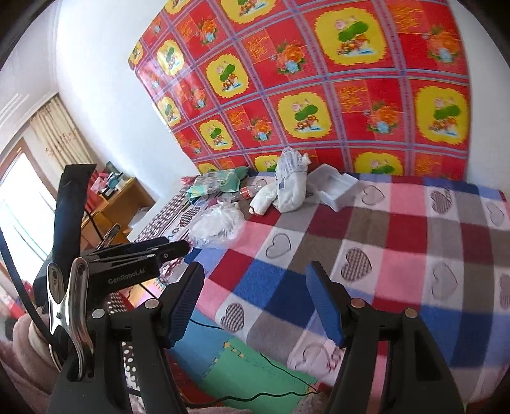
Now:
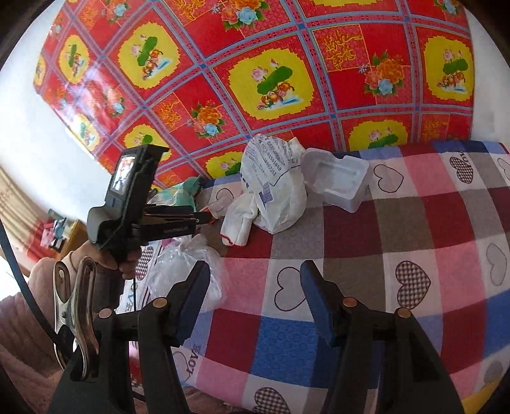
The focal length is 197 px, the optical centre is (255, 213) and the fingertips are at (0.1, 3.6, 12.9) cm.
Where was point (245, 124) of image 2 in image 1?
[285, 138]
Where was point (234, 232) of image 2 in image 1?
[258, 205]
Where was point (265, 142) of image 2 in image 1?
[288, 152]
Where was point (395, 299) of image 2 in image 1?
[340, 270]
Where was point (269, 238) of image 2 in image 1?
[278, 214]
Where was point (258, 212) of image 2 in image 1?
[276, 197]
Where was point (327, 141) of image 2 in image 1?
[339, 161]
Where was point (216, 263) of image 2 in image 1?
[240, 222]
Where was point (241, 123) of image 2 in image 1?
[282, 136]
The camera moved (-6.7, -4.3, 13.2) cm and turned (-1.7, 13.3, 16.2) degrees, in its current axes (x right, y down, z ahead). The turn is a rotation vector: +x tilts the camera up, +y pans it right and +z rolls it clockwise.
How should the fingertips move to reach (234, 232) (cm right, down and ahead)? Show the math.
In image 1: (258, 205)
Lens distortion: small
Corrected for the turn = (258, 205) rotated by (1.7, -13.3, -16.2) degrees = (209, 205)
Disparity in y = 205 - 232 = -27 px
Pixels from centre = 205 - 213 = -8 px
Depth = (focal length * move down - pixels from centre * move ahead) / disparity = (197 * (-4.3) - (-8) * 13.2) / (-27) = (-847.1 - (-105.6)) / (-27) = -741.5 / (-27) = 27.5 cm
Right of the camera = (x - centre x) * depth / focal length = (234 - 255) * 27.5 / 197 = -2.9 cm
Down from the camera = (y - centre y) * depth / focal length = (232 - 213) * 27.5 / 197 = 2.7 cm
Offset = (right, down, depth) - fingertips = (-2.9, 2.7, 27.5) - (0.1, 3.6, 12.9) = (-3.0, -0.9, 14.6) cm
Between the fingers? no
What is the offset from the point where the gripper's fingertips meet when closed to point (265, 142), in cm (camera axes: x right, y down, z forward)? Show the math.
In image 1: (288, 152)
Lens distortion: small
Corrected for the turn = (288, 152) rotated by (1.7, -13.3, -16.2) degrees = (223, 145)
Disparity in x = 223 - 265 = -42 px
Pixels from centre = 223 - 255 = -32 px
Depth = (focal length * move right - pixels from centre * move ahead) / disparity = (197 * (-6.7) - (-32) * 13.2) / (-42) = (-1319.9 - (-422.4)) / (-42) = -897.5 / (-42) = 21.4 cm
Right of the camera: about 1.1 cm
Down from the camera: about -8.1 cm
Offset = (right, down, depth) - fingertips = (1.1, -8.1, 21.4) - (0.1, 3.6, 12.9) = (1.0, -11.7, 8.5) cm
Between the fingers? no
